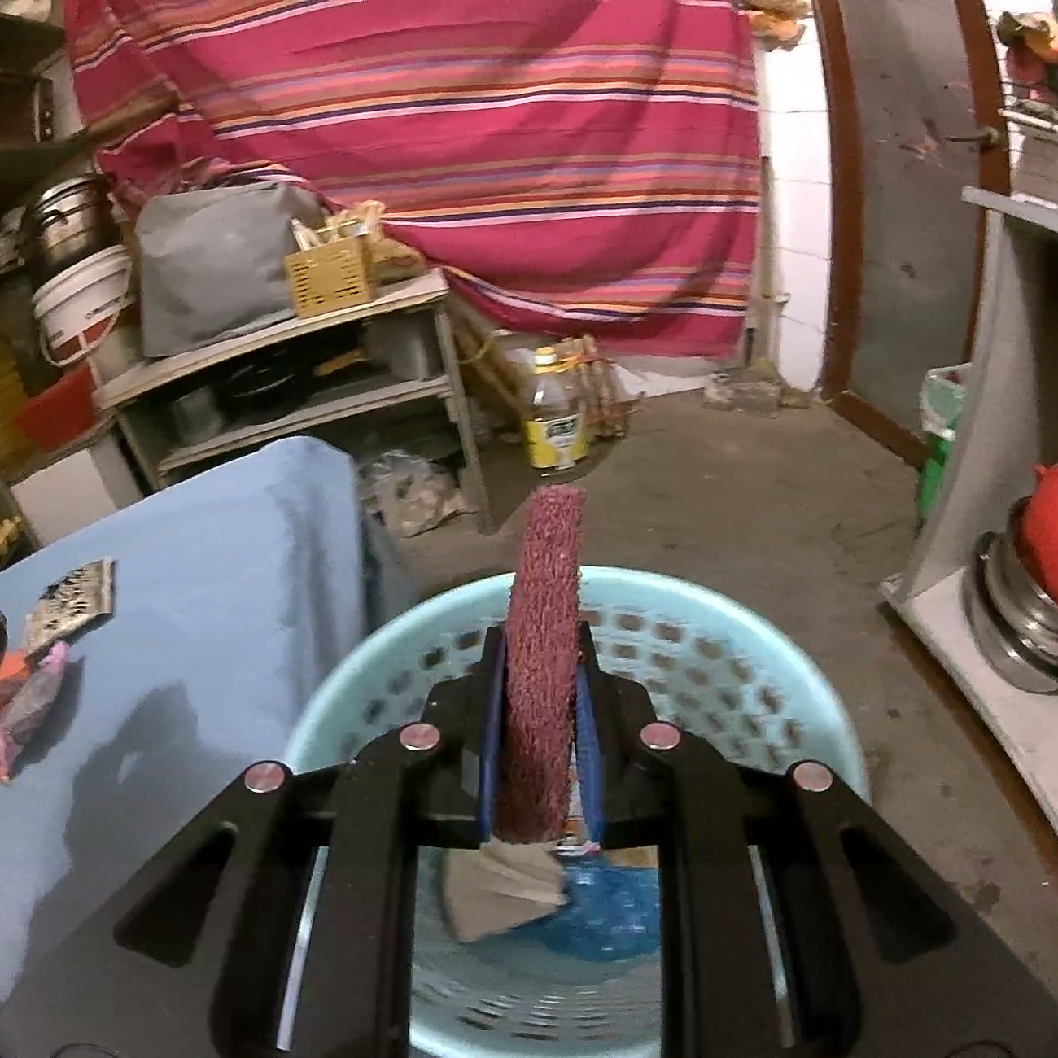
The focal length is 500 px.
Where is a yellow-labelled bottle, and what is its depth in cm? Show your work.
Location: (555, 431)
Endpoints: (530, 413), (584, 407)
Span in pixels = √((584 - 530)² + (413 - 407)²) = 54 px
Real span ≈ 13.5 cm
Depth = focal length · real span / span in pixels = 500 · 13.5 / 54 = 125.0 cm
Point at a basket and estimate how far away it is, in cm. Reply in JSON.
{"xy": [329, 277], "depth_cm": 78.7}
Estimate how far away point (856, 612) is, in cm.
81.0
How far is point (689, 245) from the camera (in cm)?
122.9
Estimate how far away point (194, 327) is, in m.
0.848
